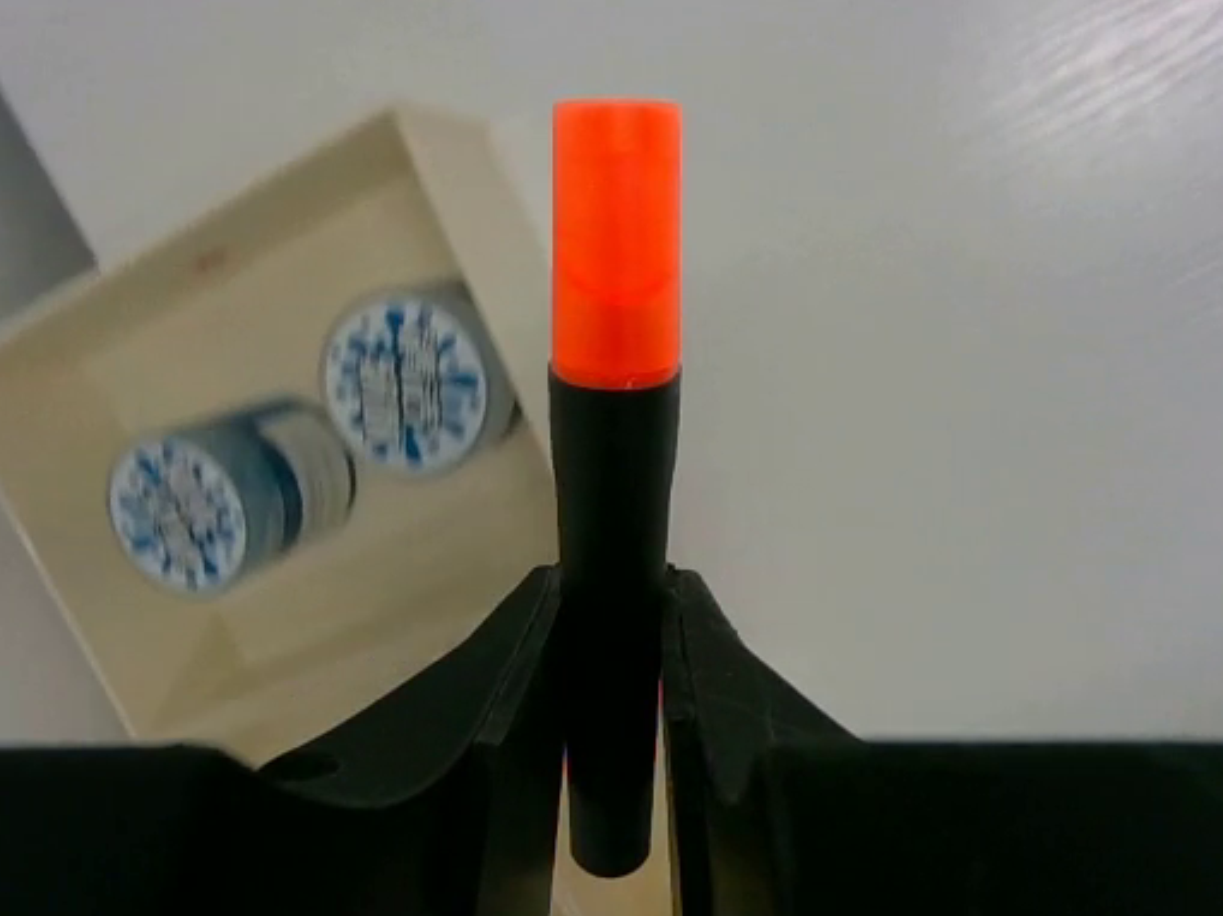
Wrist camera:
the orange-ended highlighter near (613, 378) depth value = 11.0 cm
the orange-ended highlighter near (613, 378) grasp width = 1.4 cm
